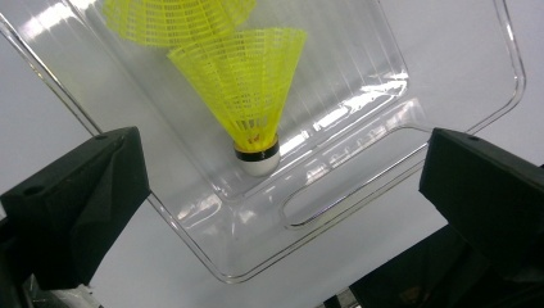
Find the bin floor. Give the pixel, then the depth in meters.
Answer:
[359,96], 0.189 meters

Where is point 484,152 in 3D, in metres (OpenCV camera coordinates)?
(0.055, -0.001, 0.071)

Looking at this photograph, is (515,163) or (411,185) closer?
(515,163)

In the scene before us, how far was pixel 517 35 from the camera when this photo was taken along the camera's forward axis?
0.20m

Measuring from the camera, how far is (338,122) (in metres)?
0.19

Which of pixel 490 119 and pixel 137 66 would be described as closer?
pixel 137 66

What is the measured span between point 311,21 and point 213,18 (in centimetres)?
6.3

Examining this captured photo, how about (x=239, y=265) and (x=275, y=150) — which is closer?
(x=275, y=150)

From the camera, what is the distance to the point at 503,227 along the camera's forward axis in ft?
0.22

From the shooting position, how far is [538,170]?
0.06 m

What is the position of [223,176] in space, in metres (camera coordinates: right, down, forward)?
(-0.033, 0.015, 0.188)

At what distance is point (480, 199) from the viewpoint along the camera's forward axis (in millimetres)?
71

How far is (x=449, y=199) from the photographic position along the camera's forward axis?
8.2 centimetres

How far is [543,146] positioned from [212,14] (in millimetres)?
271

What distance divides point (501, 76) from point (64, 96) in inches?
11.46

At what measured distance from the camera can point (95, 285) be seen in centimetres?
19.4

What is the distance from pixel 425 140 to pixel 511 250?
15.6 centimetres

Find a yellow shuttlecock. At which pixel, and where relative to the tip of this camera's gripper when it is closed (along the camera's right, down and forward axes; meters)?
[248,90], offset (-0.017, -0.028, 0.037)

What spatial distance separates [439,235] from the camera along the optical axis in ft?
0.94
